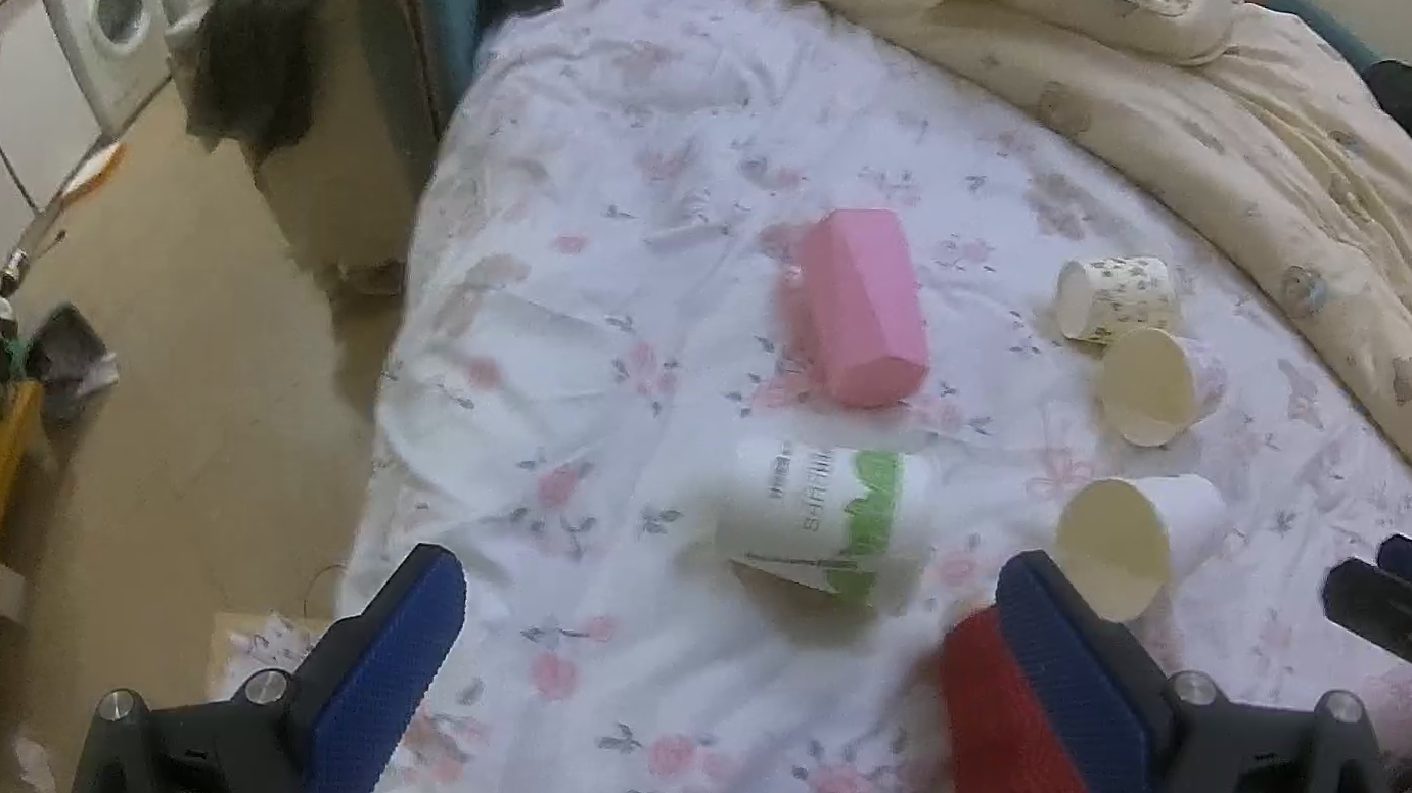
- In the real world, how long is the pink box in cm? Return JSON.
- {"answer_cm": 10.9}
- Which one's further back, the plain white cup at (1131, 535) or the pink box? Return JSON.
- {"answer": "pink box"}
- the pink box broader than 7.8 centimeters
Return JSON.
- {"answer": false}
